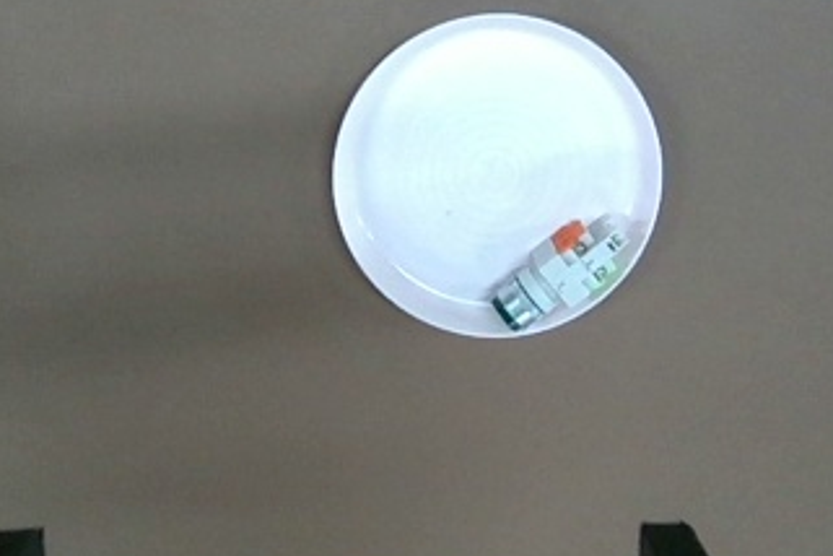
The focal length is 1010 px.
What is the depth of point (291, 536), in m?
0.626
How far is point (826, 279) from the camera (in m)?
0.589
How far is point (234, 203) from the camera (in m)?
0.587
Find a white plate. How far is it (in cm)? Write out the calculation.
Position in the image: (494, 133)
Edges: (333, 176), (660, 176)
Span in pixels = 660 - 333 = 327 px
Actual span ≈ 18.4 cm
Distance from the camera = focal length * actual span / span in pixels = 1010 * 18.4 / 327 = 56.8 cm
